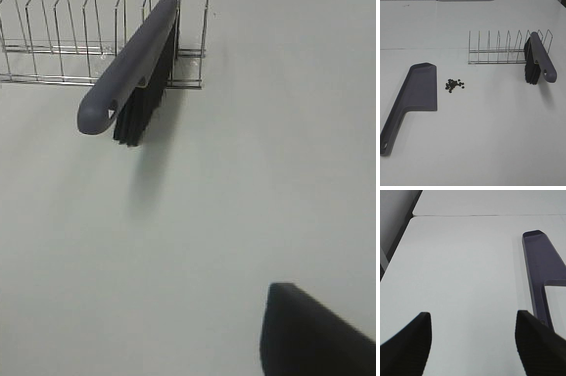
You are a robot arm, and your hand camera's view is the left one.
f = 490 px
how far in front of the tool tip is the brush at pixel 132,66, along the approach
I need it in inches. 15 inches.
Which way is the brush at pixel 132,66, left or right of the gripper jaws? Right.
